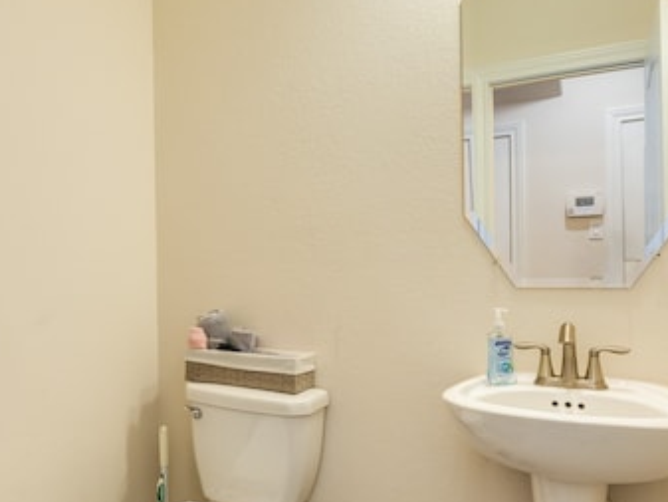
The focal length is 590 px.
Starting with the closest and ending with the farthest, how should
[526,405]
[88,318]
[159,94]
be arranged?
[526,405] < [88,318] < [159,94]

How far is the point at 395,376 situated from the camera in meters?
1.69

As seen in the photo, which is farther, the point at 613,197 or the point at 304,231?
the point at 304,231

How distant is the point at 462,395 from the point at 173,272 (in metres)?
1.09

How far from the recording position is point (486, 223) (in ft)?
5.32

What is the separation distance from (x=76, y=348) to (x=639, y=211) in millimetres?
1550

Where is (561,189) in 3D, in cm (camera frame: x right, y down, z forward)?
(57, -15, 158)

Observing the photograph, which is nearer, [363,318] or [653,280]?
[653,280]

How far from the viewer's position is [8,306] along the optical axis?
1.47 meters

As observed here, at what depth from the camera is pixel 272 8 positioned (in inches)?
74.1

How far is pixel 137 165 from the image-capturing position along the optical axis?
6.42 feet

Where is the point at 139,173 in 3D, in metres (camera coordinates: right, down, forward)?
(-0.67, -0.26, 1.96)

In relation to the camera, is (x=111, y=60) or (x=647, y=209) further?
(x=111, y=60)

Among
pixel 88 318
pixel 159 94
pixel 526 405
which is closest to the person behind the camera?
pixel 526 405

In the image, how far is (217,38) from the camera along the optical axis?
1.95m

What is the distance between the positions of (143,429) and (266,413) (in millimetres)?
561

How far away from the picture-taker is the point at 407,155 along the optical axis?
5.58ft

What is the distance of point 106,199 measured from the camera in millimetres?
1811

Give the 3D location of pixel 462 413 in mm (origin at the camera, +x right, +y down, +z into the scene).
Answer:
(268, 350, 1289)

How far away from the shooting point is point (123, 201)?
189 cm

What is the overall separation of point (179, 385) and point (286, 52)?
1.16 metres

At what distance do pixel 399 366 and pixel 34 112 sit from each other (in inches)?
49.1

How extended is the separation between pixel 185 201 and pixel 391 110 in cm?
76
